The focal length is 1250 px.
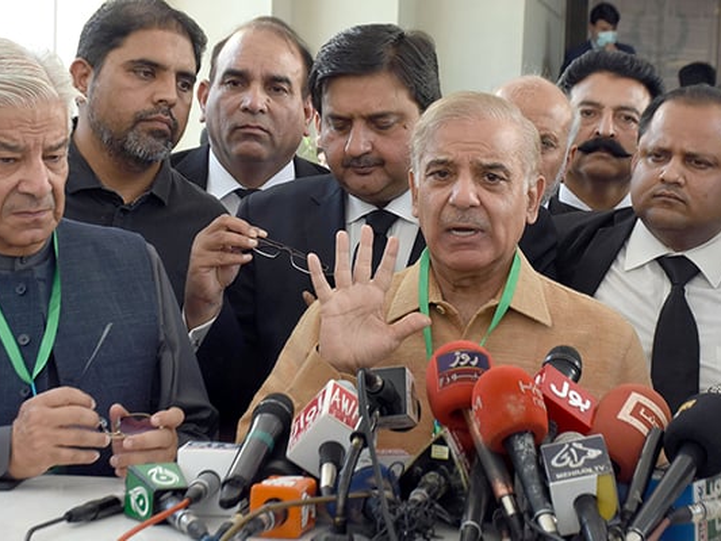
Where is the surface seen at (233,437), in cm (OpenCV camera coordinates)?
(-34, 45, 341)

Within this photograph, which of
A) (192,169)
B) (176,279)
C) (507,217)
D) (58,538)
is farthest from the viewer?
(192,169)

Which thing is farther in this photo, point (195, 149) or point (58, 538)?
point (195, 149)

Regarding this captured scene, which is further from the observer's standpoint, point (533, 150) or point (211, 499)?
point (533, 150)

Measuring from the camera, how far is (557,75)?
34.4 ft

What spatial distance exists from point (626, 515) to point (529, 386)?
9.0 inches

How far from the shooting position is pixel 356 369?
7.94ft

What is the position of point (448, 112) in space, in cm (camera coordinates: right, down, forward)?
(19, -35, 276)

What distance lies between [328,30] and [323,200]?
18.9 feet

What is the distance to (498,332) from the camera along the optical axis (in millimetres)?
2689

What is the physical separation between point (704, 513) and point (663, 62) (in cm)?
961

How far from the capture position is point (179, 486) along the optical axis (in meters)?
2.07

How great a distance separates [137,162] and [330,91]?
62 centimetres

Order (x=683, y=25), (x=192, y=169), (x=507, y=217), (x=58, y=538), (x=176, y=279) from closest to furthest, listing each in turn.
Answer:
(x=58, y=538) → (x=507, y=217) → (x=176, y=279) → (x=192, y=169) → (x=683, y=25)

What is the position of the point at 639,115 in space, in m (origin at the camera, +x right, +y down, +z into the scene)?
(1.03, -0.57, 4.59)

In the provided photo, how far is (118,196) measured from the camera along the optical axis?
355 cm

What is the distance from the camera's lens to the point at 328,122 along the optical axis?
345cm

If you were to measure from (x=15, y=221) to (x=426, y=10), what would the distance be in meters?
7.47

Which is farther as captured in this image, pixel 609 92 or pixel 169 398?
pixel 609 92

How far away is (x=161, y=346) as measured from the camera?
2.78 meters

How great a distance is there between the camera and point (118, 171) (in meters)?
3.64

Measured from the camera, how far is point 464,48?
959 centimetres

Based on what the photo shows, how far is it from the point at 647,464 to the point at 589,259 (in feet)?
5.08
